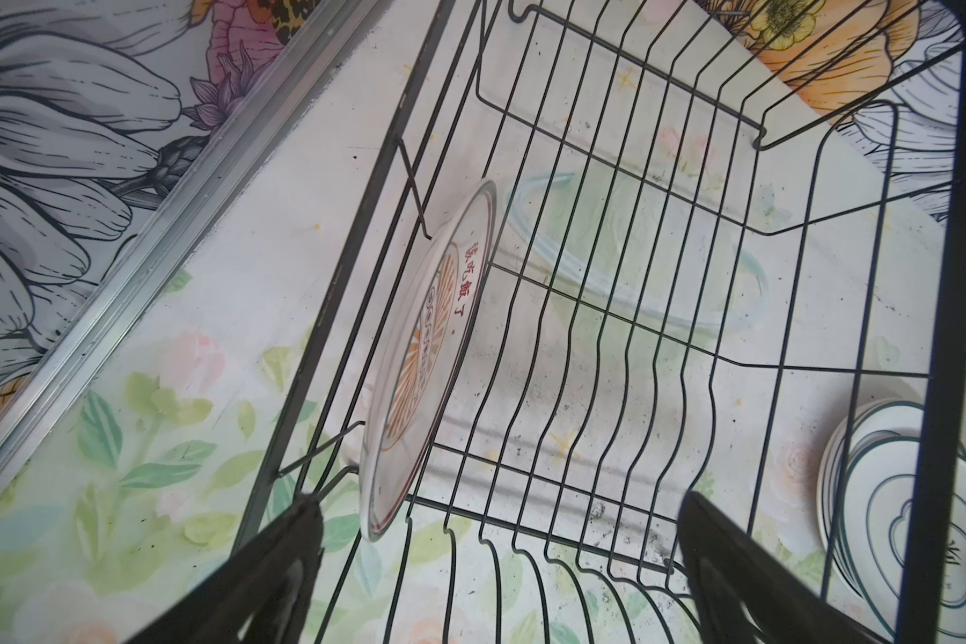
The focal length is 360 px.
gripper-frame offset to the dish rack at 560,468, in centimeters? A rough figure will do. right: 5 cm / down: 16 cm / forward: 15 cm
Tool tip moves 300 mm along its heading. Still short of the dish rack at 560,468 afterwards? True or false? false
